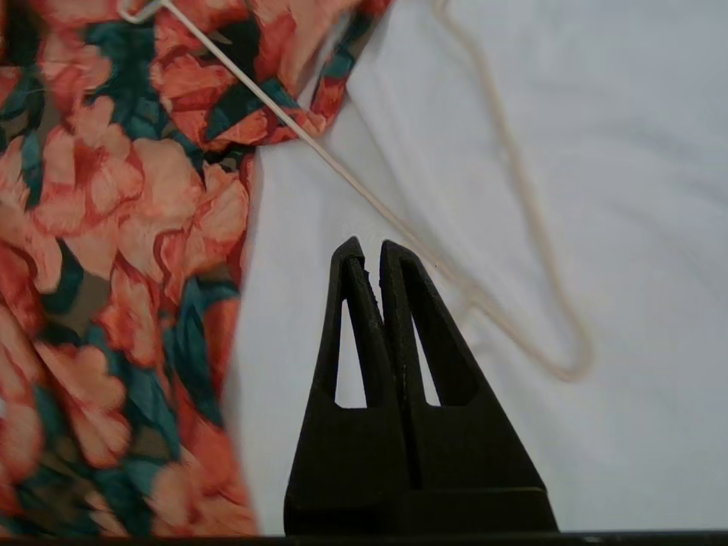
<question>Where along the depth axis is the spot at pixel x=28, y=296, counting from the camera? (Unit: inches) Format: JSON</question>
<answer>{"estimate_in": 13.0}</answer>
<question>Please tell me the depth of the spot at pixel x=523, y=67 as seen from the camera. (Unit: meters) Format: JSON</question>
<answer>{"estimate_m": 0.276}</answer>
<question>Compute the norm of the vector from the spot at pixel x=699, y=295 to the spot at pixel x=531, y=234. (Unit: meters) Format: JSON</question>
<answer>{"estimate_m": 0.088}</answer>
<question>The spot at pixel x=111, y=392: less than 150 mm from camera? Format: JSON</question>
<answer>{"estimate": false}</answer>
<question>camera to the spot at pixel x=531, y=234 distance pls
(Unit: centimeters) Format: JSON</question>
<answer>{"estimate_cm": 27.0}</answer>
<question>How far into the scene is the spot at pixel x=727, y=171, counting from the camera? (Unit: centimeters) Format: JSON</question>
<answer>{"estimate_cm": 25.7}</answer>
